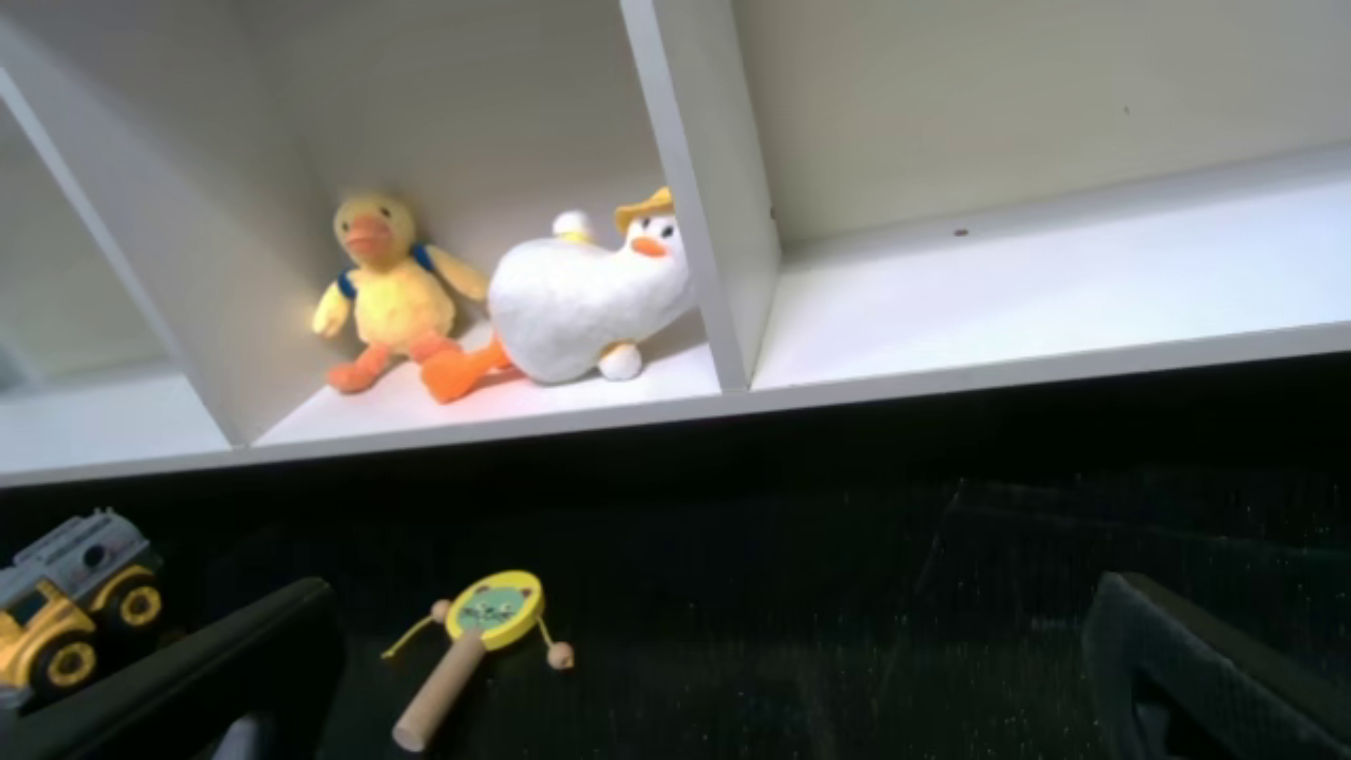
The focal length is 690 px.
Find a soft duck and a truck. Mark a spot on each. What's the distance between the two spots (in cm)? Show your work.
Soft duck: at (583, 298), depth ≈ 34.2 cm
Truck: at (81, 579), depth ≈ 40.8 cm
Offset in the image plane ≈ 34.6 cm
Depth offset = 40.8 − 34.2 = 6.6 cm
Distance = √(offset in the image plane² + depth offset²) = √(34.6² + 6.6²) = 35.2 cm
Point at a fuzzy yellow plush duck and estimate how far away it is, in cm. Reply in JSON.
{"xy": [395, 294], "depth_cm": 45.4}
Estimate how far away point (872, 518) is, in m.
0.351
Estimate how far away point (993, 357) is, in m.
0.289
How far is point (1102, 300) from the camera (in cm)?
30.7
